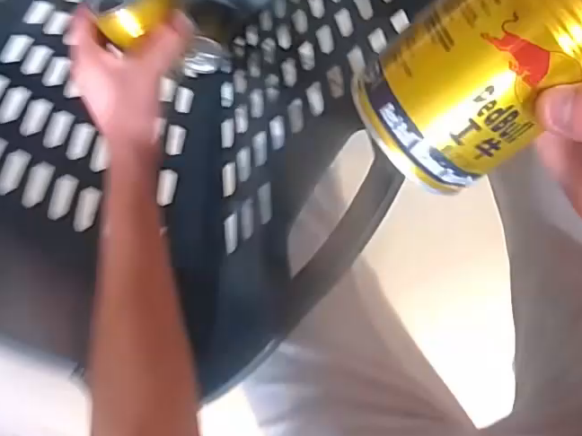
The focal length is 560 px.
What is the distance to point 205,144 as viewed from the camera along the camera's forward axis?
70.3 cm

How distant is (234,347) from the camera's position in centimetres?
52.1

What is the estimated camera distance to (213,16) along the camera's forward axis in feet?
2.648

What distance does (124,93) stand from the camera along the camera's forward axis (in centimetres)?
40.5

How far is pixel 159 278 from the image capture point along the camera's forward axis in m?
0.393

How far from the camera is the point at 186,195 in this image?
25.93 inches

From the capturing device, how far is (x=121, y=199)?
0.401 metres

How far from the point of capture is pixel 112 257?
1.259 ft
